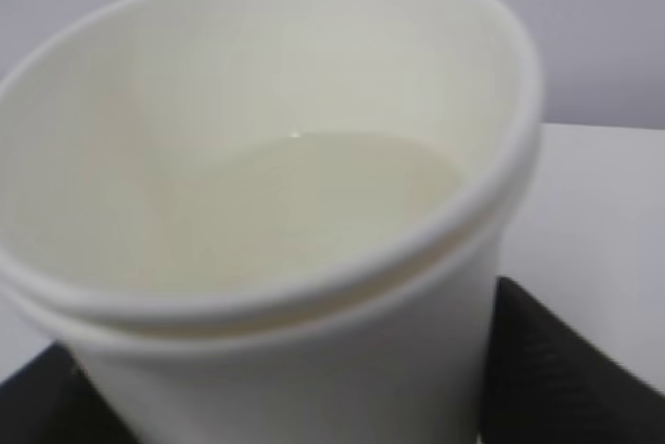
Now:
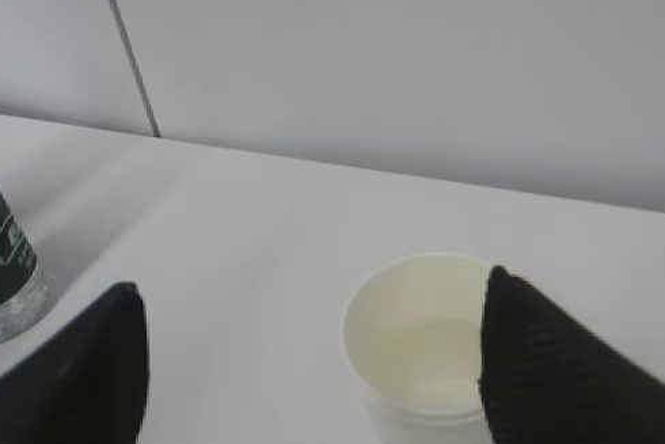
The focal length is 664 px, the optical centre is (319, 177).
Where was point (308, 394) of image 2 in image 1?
out of view
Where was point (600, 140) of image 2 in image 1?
[566, 28]
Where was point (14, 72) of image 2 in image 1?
out of view
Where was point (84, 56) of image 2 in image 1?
out of view
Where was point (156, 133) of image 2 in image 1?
out of view
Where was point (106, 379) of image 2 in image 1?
on the gripper
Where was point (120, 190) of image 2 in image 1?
out of view
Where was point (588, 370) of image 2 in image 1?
on the gripper
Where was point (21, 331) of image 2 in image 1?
out of view
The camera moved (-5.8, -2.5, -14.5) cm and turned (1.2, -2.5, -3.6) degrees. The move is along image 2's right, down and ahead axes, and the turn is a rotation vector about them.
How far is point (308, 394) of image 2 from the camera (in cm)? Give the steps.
Match in image 1: out of view, so can't triangulate
Depth by eye ≈ 33.9 cm
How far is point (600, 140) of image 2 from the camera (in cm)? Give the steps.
Match in image 1: (566, 28)
Lens distortion: small
With the camera's turn undone = (566, 28) rotated by (-1.2, 2.5, 3.6) degrees = (607, 57)
Parallax in y = 57 − 140 = -83 px
Pixels from centre = 57 − 177 = -120 px
Depth = (focal length × move down − pixels from centre × move ahead) ÷ parallax = (664 × (-2.5) − (-120) × (-14.5)) ÷ (-83) = (-1660 − 1740) ÷ (-83) = -3400 ÷ (-83) = 41.0 cm
